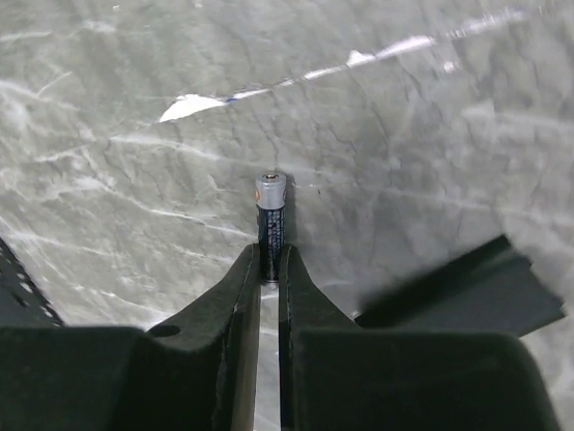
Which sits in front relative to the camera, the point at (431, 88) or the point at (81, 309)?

The point at (431, 88).

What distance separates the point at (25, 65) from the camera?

~0.135 metres.

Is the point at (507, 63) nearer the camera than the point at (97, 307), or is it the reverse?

The point at (507, 63).

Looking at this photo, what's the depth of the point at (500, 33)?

~0.102 metres.

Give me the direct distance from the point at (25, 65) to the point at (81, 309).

~0.115 metres.

